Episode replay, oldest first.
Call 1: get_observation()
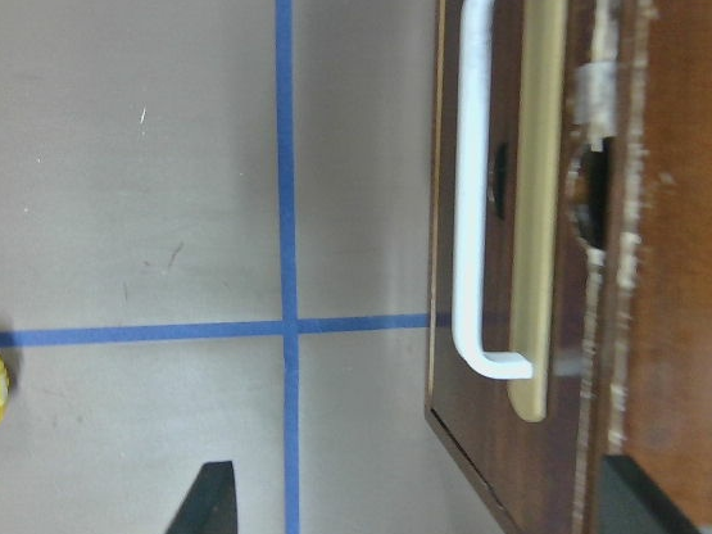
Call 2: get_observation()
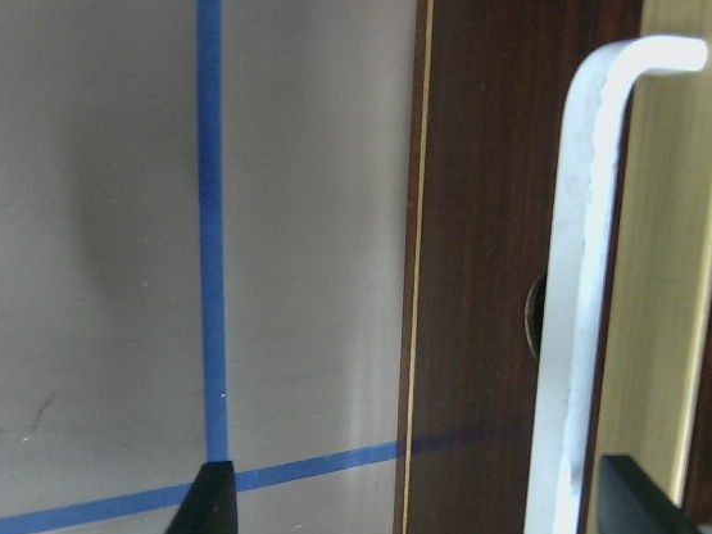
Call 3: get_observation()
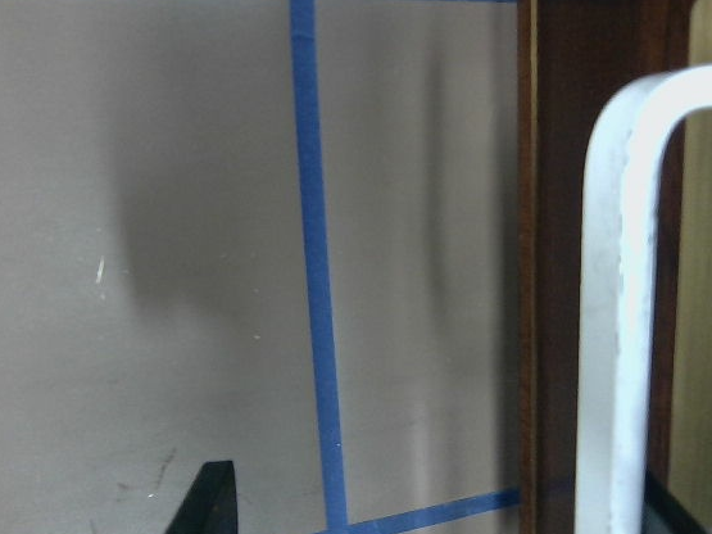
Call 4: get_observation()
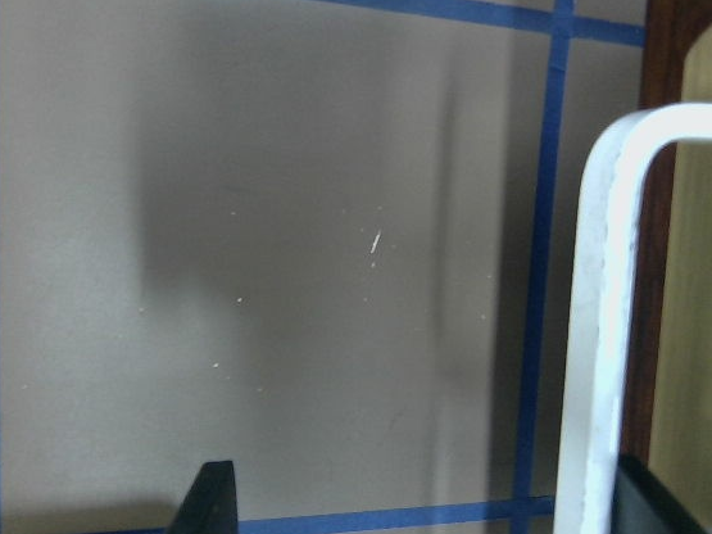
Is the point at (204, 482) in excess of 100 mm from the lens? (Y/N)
Y
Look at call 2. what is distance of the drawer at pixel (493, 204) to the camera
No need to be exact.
231 mm
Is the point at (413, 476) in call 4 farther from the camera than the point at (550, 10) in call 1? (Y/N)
Y
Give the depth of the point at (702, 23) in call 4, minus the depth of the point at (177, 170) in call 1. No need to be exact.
-198 mm
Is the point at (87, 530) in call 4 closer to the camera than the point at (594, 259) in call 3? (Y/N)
N
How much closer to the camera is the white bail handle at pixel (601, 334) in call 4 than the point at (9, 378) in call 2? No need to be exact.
100 mm
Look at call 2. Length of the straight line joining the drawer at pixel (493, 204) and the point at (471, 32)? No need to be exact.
71 mm
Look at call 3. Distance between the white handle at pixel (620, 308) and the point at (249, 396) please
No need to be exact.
165 mm
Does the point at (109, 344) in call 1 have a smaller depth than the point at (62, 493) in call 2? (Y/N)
N
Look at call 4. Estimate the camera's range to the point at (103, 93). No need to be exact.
234 mm
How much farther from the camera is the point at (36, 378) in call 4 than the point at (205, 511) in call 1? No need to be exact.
120 mm
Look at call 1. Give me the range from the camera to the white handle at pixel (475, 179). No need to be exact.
236 mm
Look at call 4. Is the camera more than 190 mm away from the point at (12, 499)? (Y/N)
Y
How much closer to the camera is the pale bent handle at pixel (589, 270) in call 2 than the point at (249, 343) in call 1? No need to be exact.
250 mm
